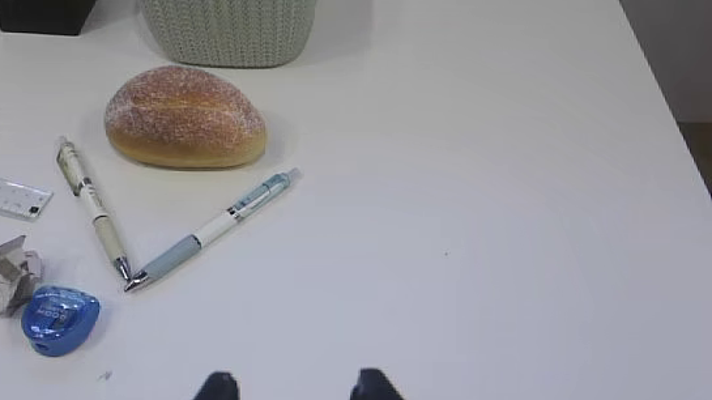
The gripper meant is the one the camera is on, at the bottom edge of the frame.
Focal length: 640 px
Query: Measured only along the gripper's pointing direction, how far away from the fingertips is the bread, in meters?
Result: 0.324
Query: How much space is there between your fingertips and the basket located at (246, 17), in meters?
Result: 0.430
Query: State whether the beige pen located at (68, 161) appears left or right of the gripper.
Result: left
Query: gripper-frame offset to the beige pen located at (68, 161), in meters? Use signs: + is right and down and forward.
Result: (-0.152, 0.057, 0.352)
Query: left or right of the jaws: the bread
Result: left
